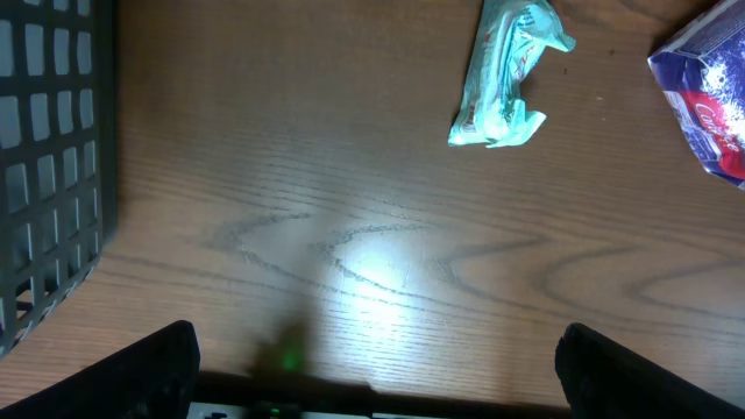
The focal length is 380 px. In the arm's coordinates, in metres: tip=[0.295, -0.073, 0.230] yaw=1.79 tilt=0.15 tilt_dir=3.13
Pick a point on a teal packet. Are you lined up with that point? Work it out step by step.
Teal packet: at (520, 29)
Going straight down, the gripper lands at: (365, 163)
Offset right in the image ≈ 0.101 m
Offset up in the image ≈ 0.099 m
Image right, in the arm's axes = (cos(yaw), sin(yaw)) = (cos(1.79), sin(1.79)) = (-0.217, 0.976)
Image up, in the arm's axes = (-sin(yaw), cos(yaw)) = (-0.976, -0.217)
Move = offset right × image right + offset up × image up = 0.101 × (-0.217, 0.976) + 0.099 × (-0.976, -0.217) = (-0.119, 0.077) m
Target = tip + move = (0.295, -0.073) + (-0.119, 0.077) = (0.176, 0.004) m
Distance to move = √((-0.119)² + 0.077²) = 0.142 m
Lined up (within 0.02 m)? 0.142 ≥ 0.02, so no
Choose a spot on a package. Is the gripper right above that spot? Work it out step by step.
Package: at (696, 64)
Going straight down, the gripper lands at: (365, 163)
Offset right in the image ≈ 0.228 m
Offset up in the image ≈ 0.079 m
Image right, in the arm's axes = (cos(yaw), sin(yaw)) = (cos(1.79), sin(1.79)) = (-0.217, 0.976)
Image up, in the arm's axes = (-sin(yaw), cos(yaw)) = (-0.976, -0.217)
Move = offset right × image right + offset up × image up = 0.228 × (-0.217, 0.976) + 0.079 × (-0.976, -0.217) = (-0.127, 0.205) m
Target = tip + move = (0.295, -0.073) + (-0.127, 0.205) = (0.168, 0.132) m
Distance to move = √((-0.127)² + 0.205²) = 0.241 m
Lined up (within 0.02 m)? 0.241 ≥ 0.02, so no
